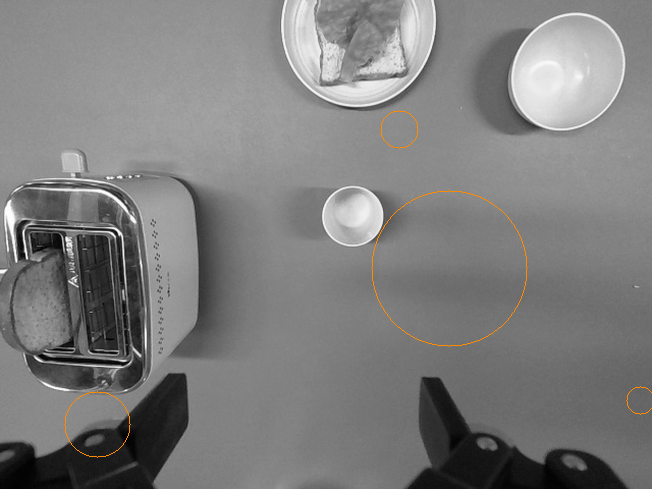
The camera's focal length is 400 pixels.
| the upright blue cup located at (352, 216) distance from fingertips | 16.8 in. |
